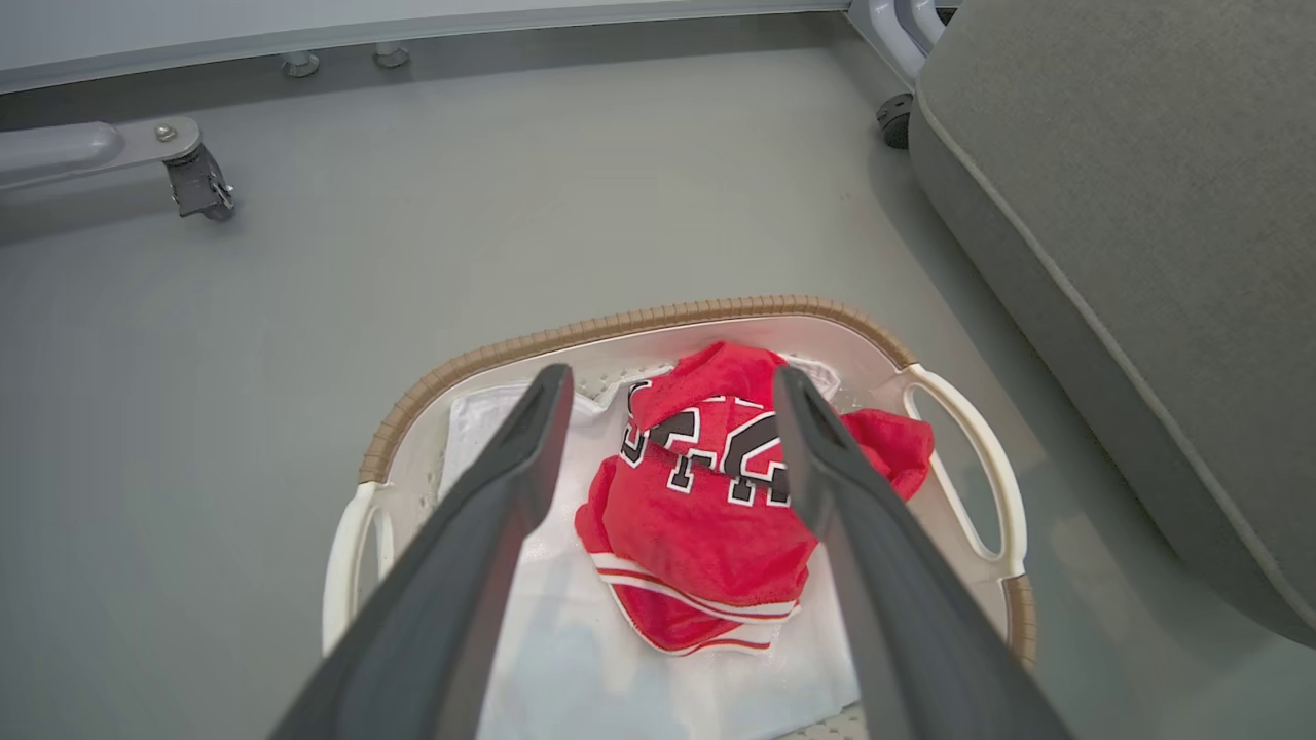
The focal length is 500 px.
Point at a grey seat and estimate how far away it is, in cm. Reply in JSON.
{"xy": [1112, 124], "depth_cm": 32.0}
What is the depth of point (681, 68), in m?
0.610
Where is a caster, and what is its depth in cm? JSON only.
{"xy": [892, 114], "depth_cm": 58.4}
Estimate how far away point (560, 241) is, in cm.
47.0
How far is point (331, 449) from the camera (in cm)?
36.1
